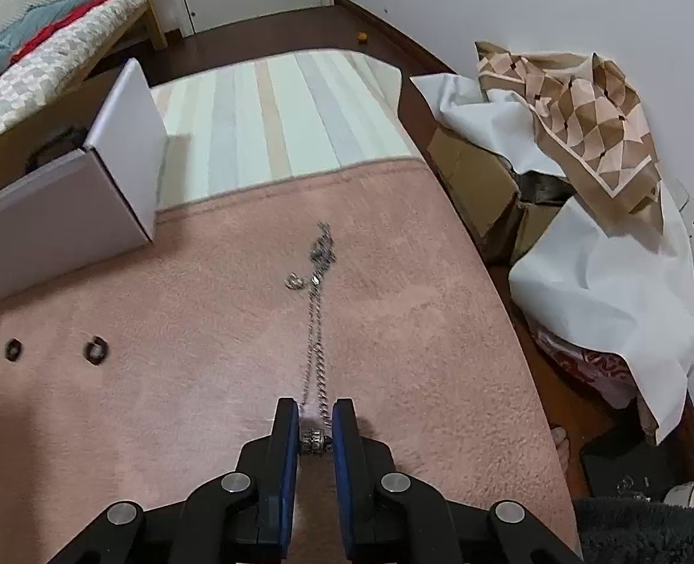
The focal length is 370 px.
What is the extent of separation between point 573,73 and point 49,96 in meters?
1.052

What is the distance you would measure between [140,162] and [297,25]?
1991 millimetres

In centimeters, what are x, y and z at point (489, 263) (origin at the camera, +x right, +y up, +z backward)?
(28.8, 4.1, -71.4)

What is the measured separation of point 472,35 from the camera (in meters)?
0.892

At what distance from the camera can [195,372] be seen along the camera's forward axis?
147mm

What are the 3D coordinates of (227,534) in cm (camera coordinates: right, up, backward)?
(-2.2, -4.8, -5.6)

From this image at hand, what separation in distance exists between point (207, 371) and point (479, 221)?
0.612 metres

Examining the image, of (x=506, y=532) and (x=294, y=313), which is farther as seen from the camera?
(x=294, y=313)

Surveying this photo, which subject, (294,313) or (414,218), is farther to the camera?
(414,218)

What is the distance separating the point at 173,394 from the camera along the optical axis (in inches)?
5.55

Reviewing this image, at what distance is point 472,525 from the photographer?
62mm

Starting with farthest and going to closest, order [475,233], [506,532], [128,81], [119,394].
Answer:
[475,233], [128,81], [119,394], [506,532]

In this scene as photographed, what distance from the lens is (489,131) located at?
0.615 m

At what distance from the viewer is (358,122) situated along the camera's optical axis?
24.5cm

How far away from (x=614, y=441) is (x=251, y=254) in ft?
2.297

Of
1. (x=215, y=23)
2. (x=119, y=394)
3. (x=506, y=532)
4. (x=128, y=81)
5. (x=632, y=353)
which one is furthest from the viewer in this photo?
(x=215, y=23)

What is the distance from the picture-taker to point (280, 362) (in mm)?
149

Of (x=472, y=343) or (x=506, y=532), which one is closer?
(x=506, y=532)

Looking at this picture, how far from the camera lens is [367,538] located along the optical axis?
0.193 ft

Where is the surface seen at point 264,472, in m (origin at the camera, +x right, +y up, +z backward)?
(-0.019, -0.044, -0.076)

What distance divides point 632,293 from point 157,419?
2.049 feet

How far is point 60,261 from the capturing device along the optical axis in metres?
0.172
